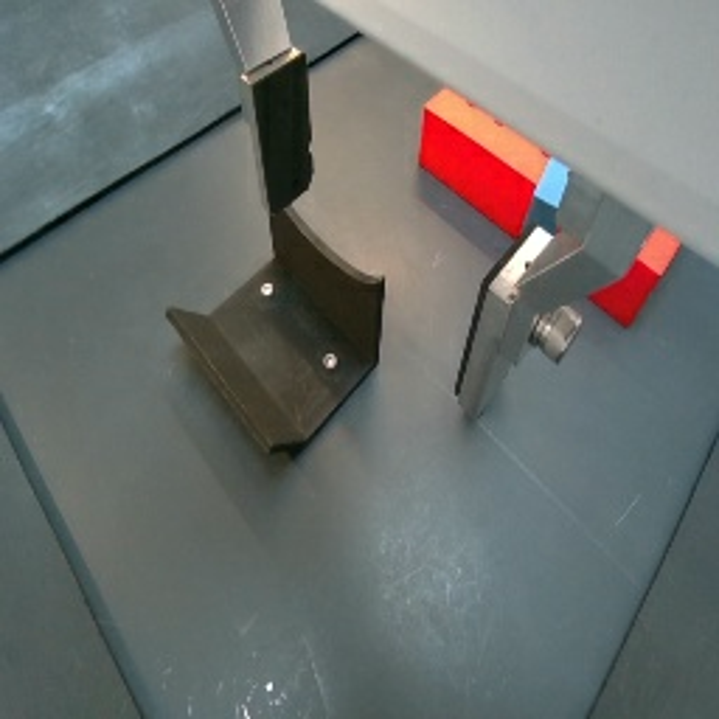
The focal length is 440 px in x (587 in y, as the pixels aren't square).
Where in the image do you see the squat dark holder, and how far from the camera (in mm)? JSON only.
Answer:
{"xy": [285, 352], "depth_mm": 341}

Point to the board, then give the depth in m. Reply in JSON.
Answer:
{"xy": [478, 155], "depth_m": 0.395}

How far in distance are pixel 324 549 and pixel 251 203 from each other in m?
0.262

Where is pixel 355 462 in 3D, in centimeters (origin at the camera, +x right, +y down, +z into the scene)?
(0.3, 5.4, 31.0)

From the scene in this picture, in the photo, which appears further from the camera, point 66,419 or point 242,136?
point 242,136

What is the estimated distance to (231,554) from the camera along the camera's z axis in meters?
0.282

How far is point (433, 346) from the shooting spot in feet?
1.164

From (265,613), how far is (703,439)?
325 mm

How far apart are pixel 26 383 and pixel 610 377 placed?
455mm

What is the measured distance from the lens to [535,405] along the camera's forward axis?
1.088 feet

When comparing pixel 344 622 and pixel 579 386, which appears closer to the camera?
pixel 344 622

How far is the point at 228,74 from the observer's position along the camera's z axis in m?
0.478

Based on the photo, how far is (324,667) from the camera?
25.5 centimetres

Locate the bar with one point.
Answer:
(551, 192)

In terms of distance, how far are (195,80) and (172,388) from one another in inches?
10.74

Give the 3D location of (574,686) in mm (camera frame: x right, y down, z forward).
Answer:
(129, 142, 251)

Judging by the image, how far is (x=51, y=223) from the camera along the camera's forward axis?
0.405 meters

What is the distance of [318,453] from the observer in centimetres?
31.3

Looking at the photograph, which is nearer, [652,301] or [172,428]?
[172,428]

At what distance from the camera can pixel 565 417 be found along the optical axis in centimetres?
32.8
